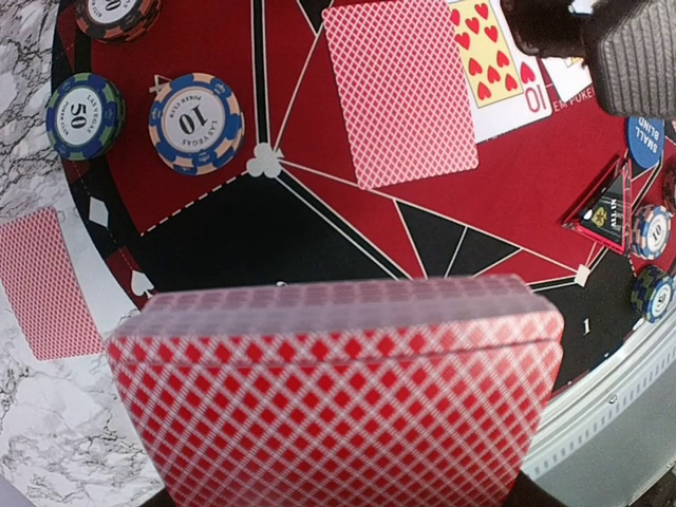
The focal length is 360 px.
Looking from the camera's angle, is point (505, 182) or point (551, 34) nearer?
point (551, 34)

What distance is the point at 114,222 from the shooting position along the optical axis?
0.150 metres

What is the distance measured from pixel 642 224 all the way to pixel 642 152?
50mm

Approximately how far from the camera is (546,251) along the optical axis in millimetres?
191

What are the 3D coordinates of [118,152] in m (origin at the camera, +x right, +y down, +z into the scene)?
(-0.106, -0.051, 0.140)

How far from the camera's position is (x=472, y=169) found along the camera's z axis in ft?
0.553

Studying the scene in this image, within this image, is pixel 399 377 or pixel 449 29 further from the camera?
pixel 449 29

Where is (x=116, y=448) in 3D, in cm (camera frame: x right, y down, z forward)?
(-16.3, 13.4, 19.5)

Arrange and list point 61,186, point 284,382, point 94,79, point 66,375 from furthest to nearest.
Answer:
1. point 66,375
2. point 61,186
3. point 94,79
4. point 284,382

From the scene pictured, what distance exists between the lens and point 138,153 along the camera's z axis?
142 mm

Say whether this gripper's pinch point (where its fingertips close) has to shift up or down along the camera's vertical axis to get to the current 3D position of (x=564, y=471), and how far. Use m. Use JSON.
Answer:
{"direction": "down", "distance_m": 0.177}

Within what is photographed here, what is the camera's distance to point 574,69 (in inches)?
6.20

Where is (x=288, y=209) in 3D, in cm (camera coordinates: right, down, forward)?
(-2.6, -2.3, 16.2)

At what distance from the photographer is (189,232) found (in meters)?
0.158

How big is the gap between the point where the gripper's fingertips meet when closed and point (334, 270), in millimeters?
95

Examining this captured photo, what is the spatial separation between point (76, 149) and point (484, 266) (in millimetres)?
214

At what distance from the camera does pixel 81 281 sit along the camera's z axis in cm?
15.7

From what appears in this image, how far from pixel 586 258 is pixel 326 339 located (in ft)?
0.742

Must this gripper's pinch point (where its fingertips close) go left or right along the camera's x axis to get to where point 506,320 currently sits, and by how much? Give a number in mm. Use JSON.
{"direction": "right", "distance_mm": 19}

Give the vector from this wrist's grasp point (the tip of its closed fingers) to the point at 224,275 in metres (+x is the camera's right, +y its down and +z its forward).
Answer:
(-0.059, -0.046, 0.074)

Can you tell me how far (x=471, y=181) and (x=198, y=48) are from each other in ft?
0.481

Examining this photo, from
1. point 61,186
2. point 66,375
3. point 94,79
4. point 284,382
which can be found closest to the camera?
point 284,382

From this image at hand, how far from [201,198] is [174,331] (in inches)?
5.02

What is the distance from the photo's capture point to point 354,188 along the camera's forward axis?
6.42 inches

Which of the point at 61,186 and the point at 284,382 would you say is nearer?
the point at 284,382

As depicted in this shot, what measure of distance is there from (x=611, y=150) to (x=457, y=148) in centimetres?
11.6

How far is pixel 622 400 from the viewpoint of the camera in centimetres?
27.0
